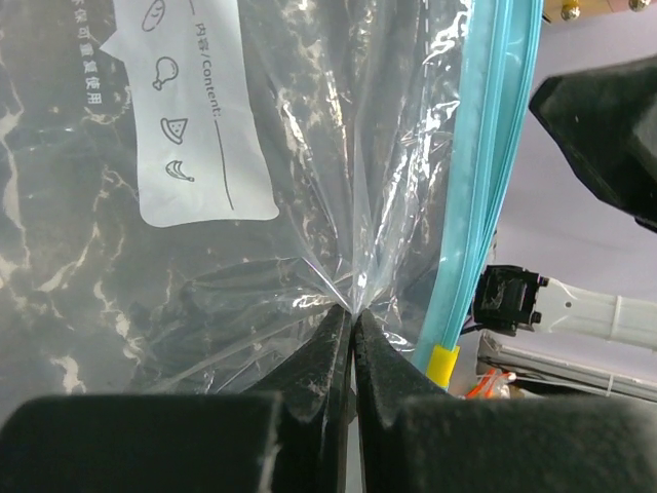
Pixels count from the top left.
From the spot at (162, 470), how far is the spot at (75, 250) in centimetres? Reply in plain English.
Straight-line distance, the spot at (162, 470) to the spot at (75, 250): 23.0 centimetres.
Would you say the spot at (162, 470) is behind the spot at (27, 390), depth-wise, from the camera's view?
no
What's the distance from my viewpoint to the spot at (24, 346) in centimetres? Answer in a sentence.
The range from the camera to the spot at (24, 346) is 21.7 centimetres.
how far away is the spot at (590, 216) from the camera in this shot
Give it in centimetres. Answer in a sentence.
The spot at (590, 216) sits 74.3 centimetres from the camera.
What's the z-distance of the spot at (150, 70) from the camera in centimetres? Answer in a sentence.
The z-distance from the camera to the spot at (150, 70) is 24.9 centimetres.
